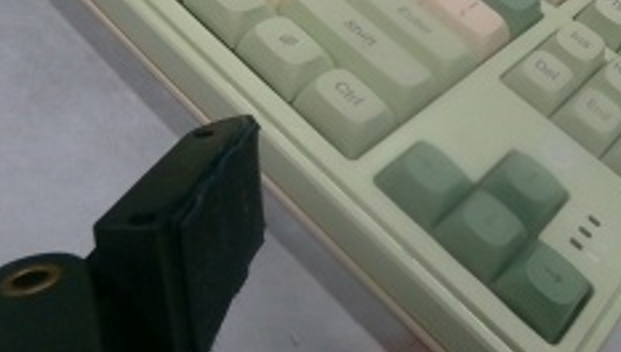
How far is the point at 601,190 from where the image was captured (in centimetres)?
15.1

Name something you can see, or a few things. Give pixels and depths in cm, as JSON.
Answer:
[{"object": "arrow keys", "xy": [489, 217], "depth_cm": 13.4}]

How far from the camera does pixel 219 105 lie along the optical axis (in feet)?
0.53

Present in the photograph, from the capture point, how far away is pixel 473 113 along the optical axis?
6.31 inches

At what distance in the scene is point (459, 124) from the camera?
0.16m

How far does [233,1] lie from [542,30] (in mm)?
101

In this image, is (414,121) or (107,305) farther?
(414,121)

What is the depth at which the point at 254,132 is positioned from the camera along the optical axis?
99mm

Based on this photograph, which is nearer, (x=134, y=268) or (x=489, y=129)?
(x=134, y=268)

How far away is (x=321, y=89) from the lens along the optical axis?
0.15m

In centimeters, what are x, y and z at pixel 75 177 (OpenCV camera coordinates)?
(-5.8, 0.0, 15.9)

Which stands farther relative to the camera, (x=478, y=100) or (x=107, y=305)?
(x=478, y=100)

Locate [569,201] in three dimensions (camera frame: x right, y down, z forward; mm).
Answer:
(69, 7, 148)

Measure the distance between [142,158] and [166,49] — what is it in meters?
0.03

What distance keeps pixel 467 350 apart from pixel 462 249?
0.076 feet

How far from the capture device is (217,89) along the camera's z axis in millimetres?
158

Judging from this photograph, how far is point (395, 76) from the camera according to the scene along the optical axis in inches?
6.10

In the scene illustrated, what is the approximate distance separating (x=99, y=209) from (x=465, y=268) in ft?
0.30
